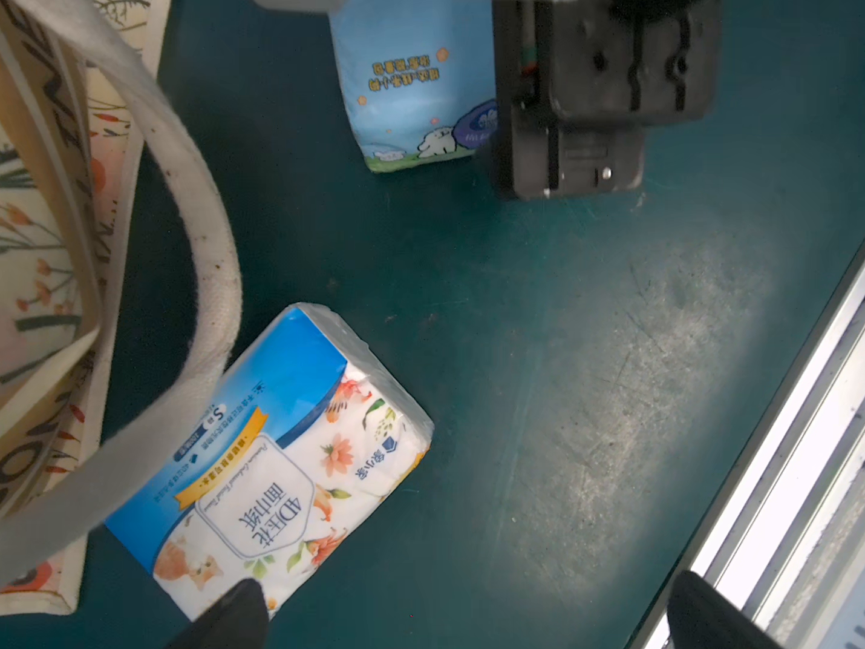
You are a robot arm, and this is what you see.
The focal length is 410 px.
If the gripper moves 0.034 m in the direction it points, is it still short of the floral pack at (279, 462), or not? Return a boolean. True
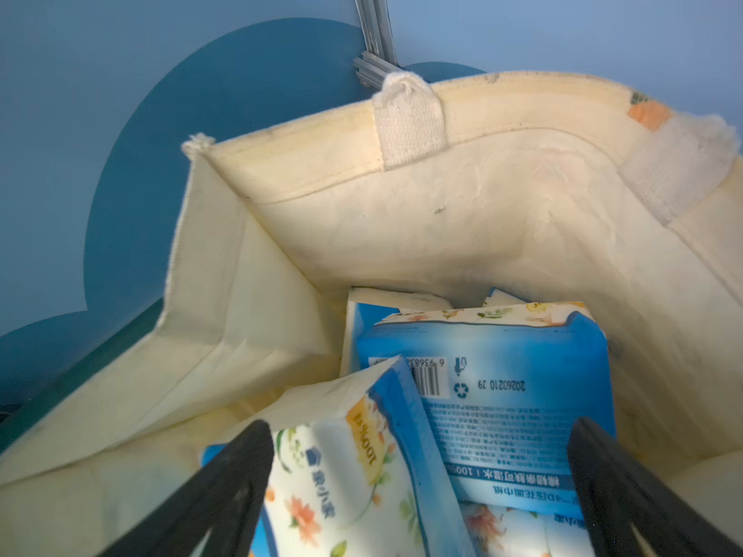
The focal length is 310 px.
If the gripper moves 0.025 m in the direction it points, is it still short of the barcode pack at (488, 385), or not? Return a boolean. True
